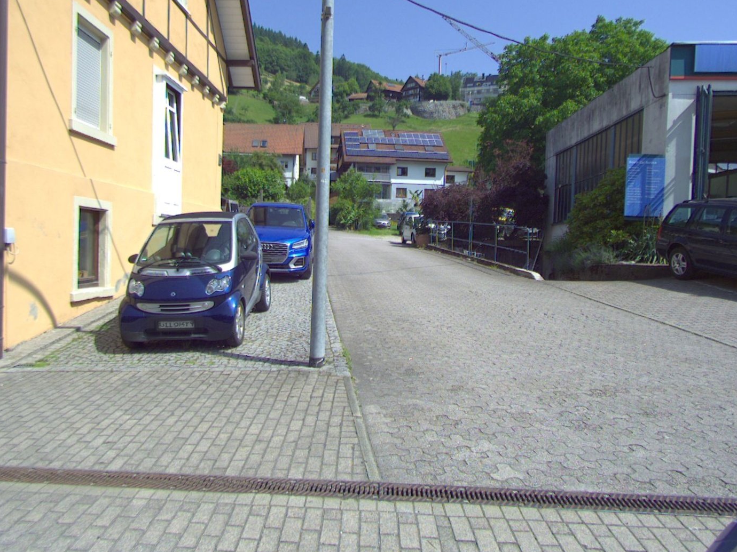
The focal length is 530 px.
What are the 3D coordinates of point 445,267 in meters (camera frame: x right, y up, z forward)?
(1.90, 0.21, 13.50)

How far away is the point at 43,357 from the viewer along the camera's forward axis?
6.13m

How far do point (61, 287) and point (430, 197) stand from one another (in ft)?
58.7

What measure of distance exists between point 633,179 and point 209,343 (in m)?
11.6

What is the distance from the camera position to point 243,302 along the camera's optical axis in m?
6.46

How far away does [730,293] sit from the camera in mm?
9323

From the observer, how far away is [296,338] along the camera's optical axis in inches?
261

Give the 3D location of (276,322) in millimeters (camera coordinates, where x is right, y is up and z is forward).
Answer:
(-1293, -628, 7365)

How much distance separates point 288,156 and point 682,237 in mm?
69038

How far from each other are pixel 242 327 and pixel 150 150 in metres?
5.42

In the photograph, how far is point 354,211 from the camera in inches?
1742

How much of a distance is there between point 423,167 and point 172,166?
65434 millimetres

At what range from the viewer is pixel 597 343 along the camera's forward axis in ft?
21.0

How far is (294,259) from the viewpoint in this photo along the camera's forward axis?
10487mm

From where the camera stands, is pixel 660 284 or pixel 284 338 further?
pixel 660 284

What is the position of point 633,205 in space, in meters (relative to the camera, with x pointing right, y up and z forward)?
(6.54, 1.70, 13.75)

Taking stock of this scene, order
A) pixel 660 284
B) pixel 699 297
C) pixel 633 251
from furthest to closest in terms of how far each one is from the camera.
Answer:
pixel 633 251, pixel 660 284, pixel 699 297

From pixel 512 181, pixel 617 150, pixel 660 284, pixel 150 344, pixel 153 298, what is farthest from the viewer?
pixel 512 181

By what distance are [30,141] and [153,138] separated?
378cm

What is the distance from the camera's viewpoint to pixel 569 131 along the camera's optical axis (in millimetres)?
20857

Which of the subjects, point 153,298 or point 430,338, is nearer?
point 153,298

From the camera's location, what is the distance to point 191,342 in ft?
21.3

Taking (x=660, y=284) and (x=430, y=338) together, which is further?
(x=660, y=284)
